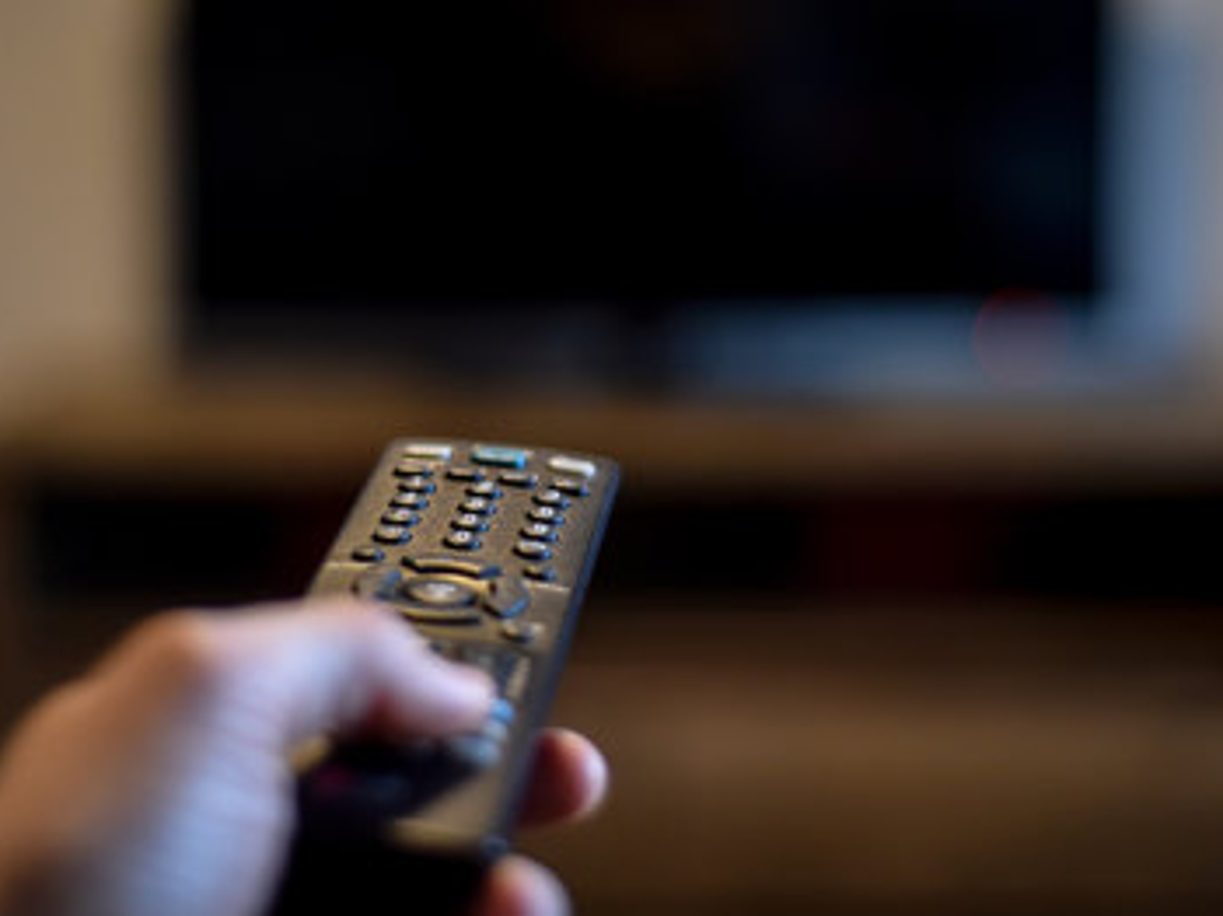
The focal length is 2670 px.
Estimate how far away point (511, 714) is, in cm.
109.5
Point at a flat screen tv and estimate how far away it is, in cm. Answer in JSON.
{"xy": [637, 71], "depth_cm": 286.8}
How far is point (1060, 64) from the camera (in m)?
2.86
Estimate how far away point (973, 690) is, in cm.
264.7
